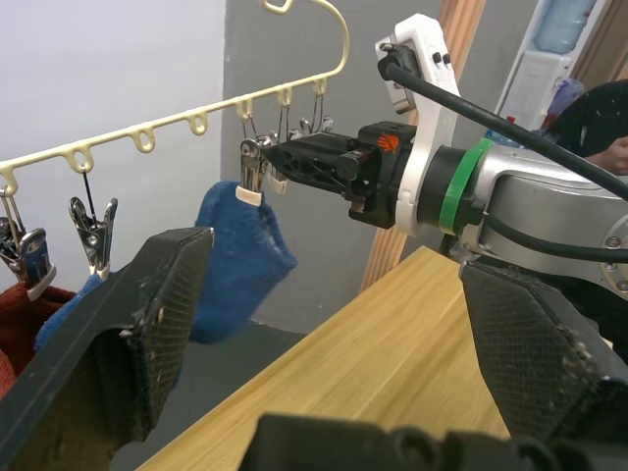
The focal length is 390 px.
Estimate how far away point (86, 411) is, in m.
0.07
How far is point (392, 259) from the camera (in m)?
0.55
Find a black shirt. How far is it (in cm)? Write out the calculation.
Position in the image: (594, 120)
Opposite edges: (582, 96), (612, 144)
Apparent span = √((612 − 582)² + (144 − 96)²) = 57 px
True span ≈ 13.2 cm
Depth = focal length × true span ÷ apparent span = 390 × 13.2 ÷ 57 = 90.3 cm
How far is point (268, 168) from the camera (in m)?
0.27
